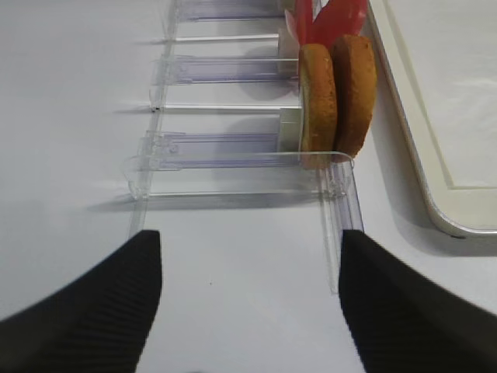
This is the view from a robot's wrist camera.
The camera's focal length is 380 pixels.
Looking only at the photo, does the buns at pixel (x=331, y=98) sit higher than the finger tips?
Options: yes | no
yes

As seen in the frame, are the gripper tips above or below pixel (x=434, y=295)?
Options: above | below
above

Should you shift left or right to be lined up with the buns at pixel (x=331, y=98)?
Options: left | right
right

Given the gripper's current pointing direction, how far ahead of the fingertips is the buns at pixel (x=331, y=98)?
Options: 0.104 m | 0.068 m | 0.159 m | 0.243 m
0.159 m

